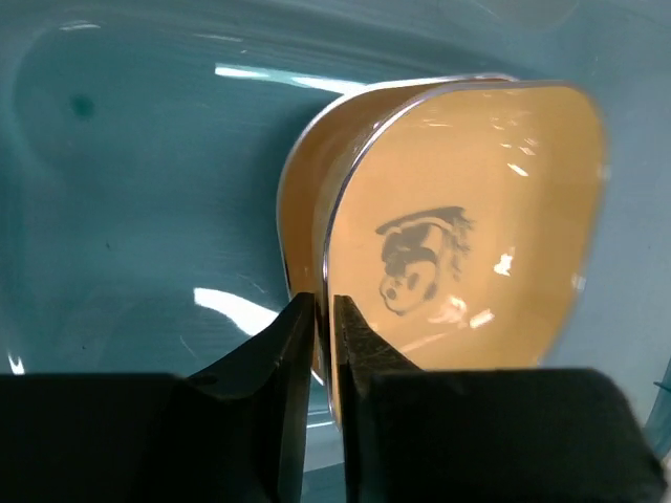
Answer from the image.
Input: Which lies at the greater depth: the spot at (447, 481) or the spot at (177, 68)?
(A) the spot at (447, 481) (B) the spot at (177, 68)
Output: (B) the spot at (177, 68)
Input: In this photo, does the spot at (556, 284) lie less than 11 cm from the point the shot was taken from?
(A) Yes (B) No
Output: (B) No
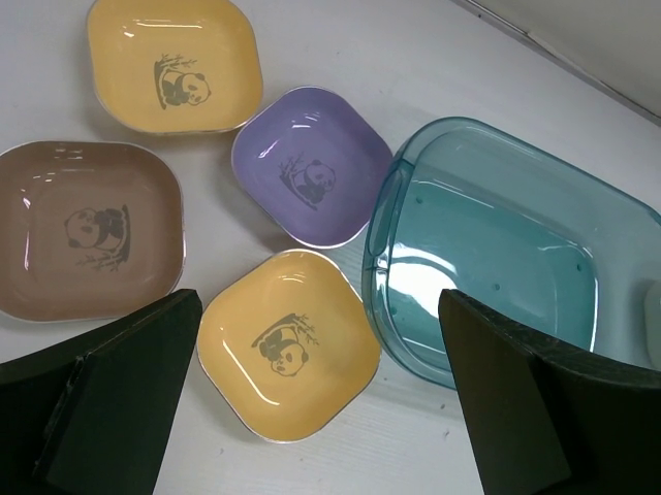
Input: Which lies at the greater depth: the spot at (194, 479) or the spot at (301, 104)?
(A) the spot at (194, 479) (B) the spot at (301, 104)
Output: (B) the spot at (301, 104)
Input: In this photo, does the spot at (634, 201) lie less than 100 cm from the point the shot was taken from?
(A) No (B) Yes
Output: (B) Yes
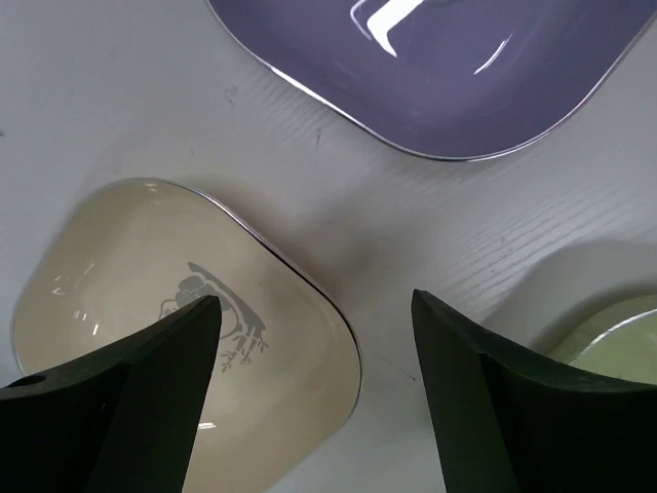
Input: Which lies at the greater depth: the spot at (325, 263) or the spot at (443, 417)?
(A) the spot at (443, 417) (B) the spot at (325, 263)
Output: (B) the spot at (325, 263)
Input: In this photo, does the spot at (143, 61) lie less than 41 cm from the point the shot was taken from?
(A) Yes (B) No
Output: (A) Yes
